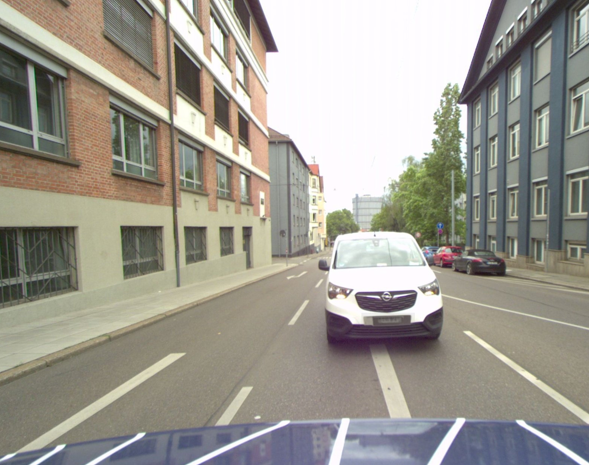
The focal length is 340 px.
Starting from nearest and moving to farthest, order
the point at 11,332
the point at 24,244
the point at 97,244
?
the point at 11,332 → the point at 24,244 → the point at 97,244

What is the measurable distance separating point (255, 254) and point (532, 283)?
17.3 m

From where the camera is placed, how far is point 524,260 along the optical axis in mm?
17868

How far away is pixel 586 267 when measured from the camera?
41.9 feet

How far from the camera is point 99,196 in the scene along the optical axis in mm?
9961

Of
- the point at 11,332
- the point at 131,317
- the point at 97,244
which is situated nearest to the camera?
the point at 11,332

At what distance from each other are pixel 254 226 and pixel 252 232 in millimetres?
481

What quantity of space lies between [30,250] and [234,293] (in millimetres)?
6239

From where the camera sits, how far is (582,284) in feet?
38.5

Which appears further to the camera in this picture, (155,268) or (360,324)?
(155,268)

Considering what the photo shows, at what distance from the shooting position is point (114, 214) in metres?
10.5

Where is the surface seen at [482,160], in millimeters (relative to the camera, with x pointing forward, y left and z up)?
(24222, -14345, 5472)

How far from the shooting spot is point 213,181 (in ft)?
58.1

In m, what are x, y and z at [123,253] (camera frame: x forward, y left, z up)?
(10.99, 4.90, -0.65)

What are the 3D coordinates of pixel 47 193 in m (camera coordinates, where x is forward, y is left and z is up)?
(8.42, 5.24, 0.81)

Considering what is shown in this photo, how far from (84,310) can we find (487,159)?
82.2 feet

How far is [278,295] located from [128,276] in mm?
4565

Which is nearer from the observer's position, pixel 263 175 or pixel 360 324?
pixel 360 324

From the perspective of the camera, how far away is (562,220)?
14611 mm

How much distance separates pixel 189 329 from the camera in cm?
780

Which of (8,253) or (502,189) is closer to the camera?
(8,253)

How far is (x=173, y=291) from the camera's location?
43.8ft

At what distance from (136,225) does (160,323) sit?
4.27m
